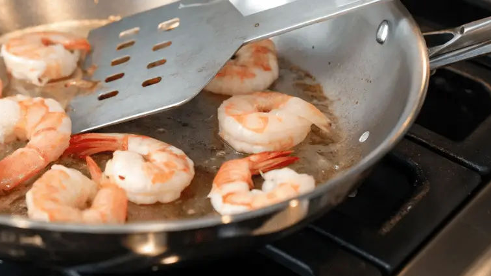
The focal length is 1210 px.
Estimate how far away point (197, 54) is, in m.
0.61
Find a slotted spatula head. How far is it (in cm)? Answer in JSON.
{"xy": [156, 59], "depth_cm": 62.3}
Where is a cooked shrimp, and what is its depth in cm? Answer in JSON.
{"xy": [139, 164], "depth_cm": 55.1}
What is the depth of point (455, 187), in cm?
55.6
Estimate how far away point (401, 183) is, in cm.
58.2
